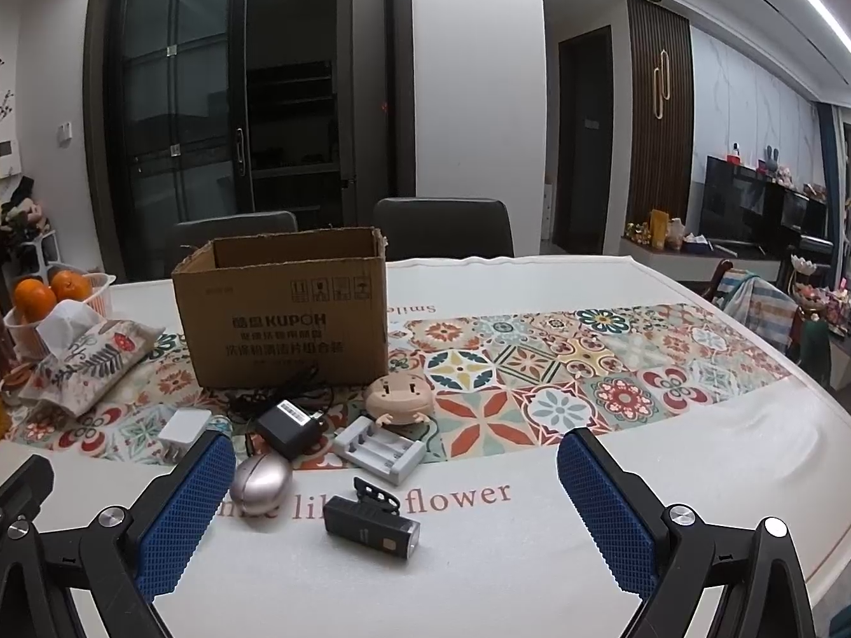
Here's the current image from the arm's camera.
<question>Going by the image alone, is the white charger cube at (x=184, y=427) on the right or the left of the beige cartoon gadget?</question>
<answer>Left.</answer>
<question>Quick check: is the beige cartoon gadget too wide for fingers that open to 50 mm? (yes/no)</question>
<answer>Yes.</answer>
<question>On the image's horizontal axis, does the beige cartoon gadget fall left or right of the silver egg-shaped case at (x=260, y=485)?</question>
<answer>Right.</answer>
<question>Given that the fabric tissue pouch won't move, must the beige cartoon gadget go left or right to reach it?</question>
<answer>Left.</answer>
<question>Moving the open cardboard box at (x=284, y=315) horizontally to reach the fabric tissue pouch: right or left?</question>
<answer>Left.</answer>
<question>Which way must the white charger cube at (x=184, y=427) move to reach the white battery charger, left or right?</question>
<answer>Right.</answer>
<question>On screen, must the white battery charger move down or up to reach the open cardboard box at (x=284, y=315)?</question>
<answer>Up.</answer>
<question>Using the wrist camera's axes, express the position of the black power adapter at (x=290, y=424) relative to the open cardboard box at (x=284, y=315) as left/right, up/down and forward/back distances. I need it in millimetres.</question>
<answer>17 mm to the right, 101 mm down, 47 mm back.</answer>
